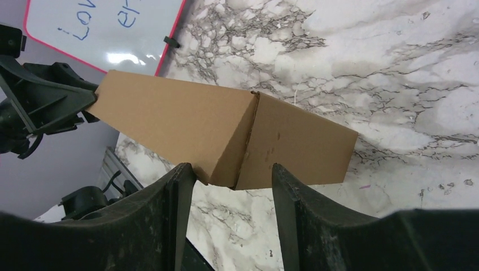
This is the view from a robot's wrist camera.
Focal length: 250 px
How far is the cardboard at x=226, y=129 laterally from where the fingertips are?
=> Left by 0.3 centimeters
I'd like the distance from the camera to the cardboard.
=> 14.5 centimeters
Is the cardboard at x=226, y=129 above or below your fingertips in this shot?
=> Above
